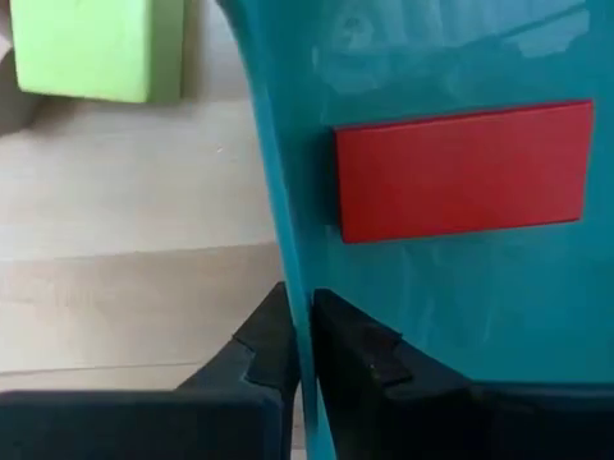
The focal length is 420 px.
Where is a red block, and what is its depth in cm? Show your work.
Location: (463, 171)
Opposite edges: (338, 185), (587, 159)
Span in the image = √((587 - 338)² + (185 - 159)²) = 250 px
Real span ≈ 5.9 cm
Depth = focal length × real span / span in the image = 420 × 5.9 / 250 = 9.9 cm
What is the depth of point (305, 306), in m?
0.090
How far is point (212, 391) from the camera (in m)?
0.036
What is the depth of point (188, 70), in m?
0.113
